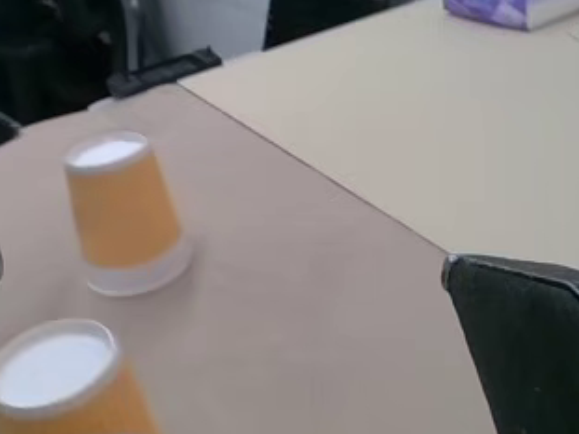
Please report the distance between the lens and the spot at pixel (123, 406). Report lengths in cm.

27.3 centimetres

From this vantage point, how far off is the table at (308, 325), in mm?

416 millimetres

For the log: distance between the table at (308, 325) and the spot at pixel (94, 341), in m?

0.161 metres

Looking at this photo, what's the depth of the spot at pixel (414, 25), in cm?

88.9 centimetres

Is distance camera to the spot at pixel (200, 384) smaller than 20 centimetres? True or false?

false

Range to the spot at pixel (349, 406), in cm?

35.8 centimetres

